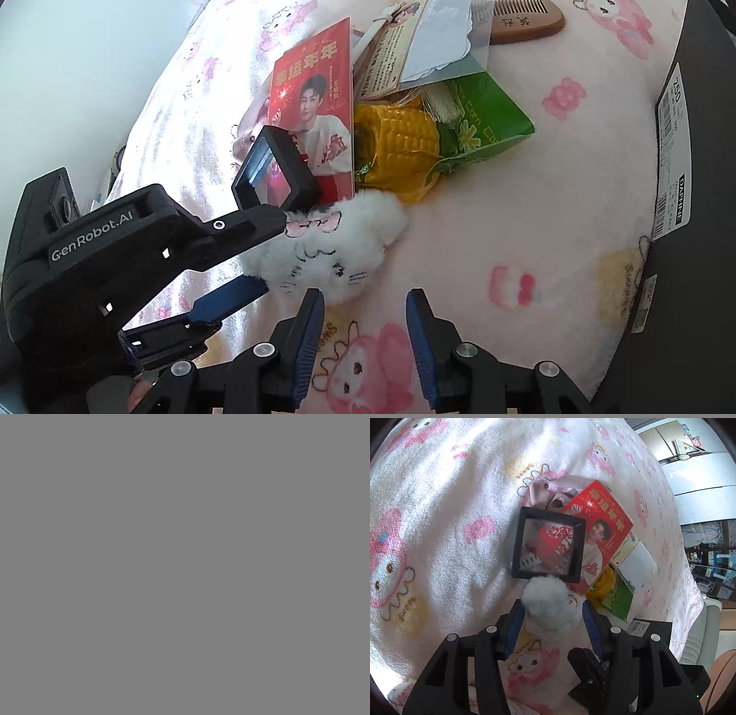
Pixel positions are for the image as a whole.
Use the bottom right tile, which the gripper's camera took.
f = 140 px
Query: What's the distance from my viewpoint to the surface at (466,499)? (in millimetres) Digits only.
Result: 97
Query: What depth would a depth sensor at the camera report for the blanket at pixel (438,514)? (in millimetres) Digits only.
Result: 83
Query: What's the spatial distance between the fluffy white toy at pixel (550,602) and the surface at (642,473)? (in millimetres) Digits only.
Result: 528
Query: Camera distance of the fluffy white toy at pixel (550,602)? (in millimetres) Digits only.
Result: 120
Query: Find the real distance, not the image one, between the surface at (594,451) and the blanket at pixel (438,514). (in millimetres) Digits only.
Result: 264
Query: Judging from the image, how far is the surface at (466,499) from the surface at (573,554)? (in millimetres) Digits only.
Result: 121
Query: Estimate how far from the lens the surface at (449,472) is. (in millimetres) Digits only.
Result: 80
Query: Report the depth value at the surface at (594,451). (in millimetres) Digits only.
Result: 186
